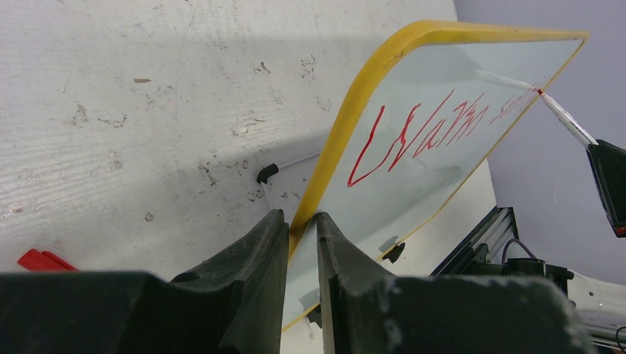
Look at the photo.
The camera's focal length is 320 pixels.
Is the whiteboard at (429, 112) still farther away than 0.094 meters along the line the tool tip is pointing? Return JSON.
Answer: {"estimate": false}
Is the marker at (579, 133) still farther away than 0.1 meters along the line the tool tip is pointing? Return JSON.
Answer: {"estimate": true}
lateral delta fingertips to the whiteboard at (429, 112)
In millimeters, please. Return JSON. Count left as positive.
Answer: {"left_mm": -62}
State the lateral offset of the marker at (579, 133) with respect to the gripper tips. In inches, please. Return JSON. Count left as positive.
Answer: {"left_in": -10.9}
